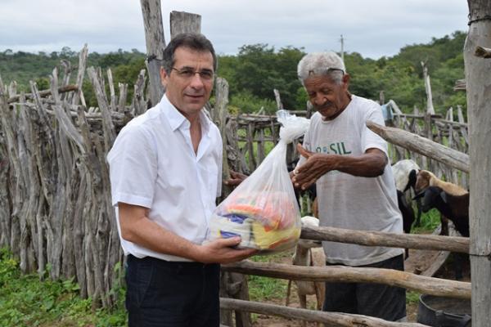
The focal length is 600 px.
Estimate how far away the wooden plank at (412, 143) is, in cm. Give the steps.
Endpoints: (366, 123), (469, 164)
Real size ≈ 40.7 cm
Apparent size = √((469 - 366)² + (164 - 123)²) = 111 px
Distance = focal length · real size / apparent size = 600 · 40.7 / 111 = 220.0 cm
